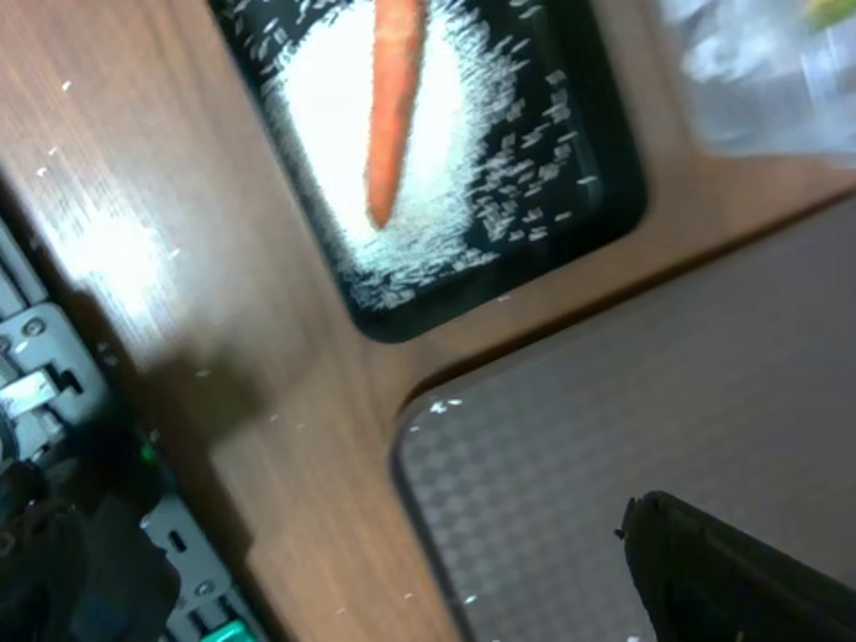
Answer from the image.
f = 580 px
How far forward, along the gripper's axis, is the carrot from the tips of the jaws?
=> Approximately 25.4 cm.
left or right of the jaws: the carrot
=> Right.
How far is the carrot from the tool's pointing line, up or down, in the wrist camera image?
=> 0.6 cm up.
